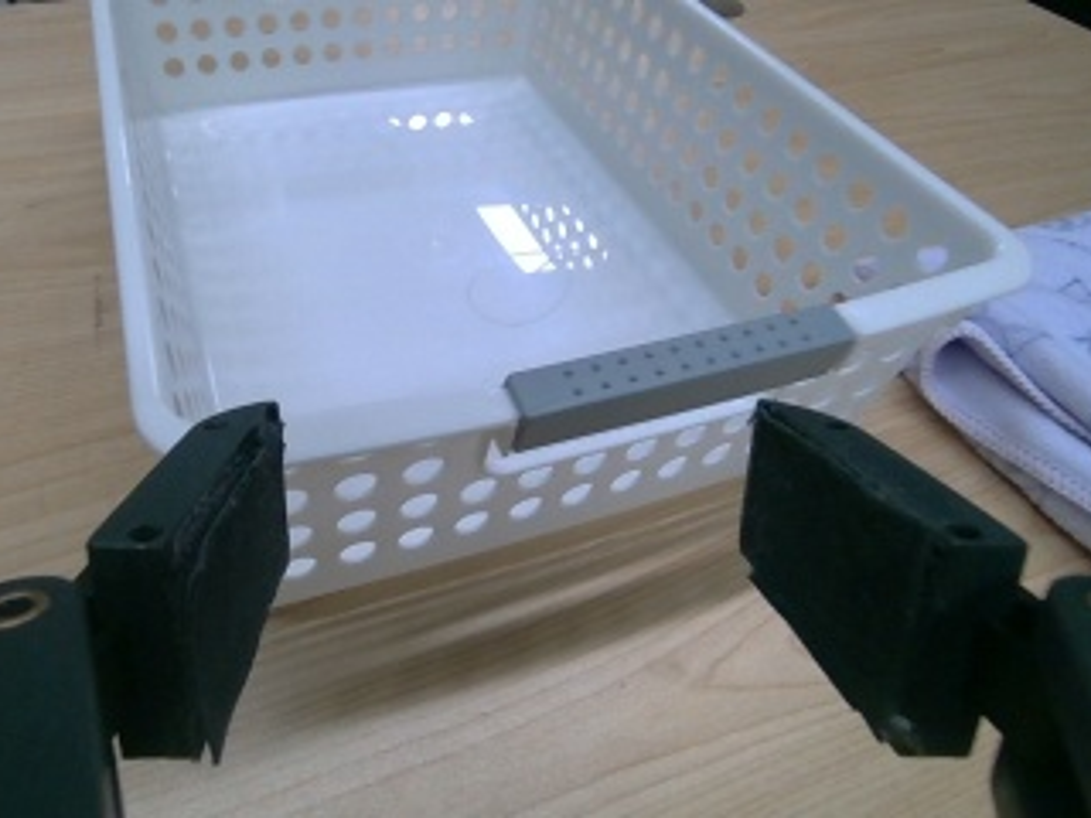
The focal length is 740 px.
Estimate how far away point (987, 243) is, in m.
0.185
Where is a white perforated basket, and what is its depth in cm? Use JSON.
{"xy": [513, 230], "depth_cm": 30.7}
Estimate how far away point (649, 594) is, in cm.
20.4
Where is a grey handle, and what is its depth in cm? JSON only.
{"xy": [622, 386], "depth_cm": 13.7}
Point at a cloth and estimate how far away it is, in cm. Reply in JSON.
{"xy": [1038, 376], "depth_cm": 23.2}
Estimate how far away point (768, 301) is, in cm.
26.0
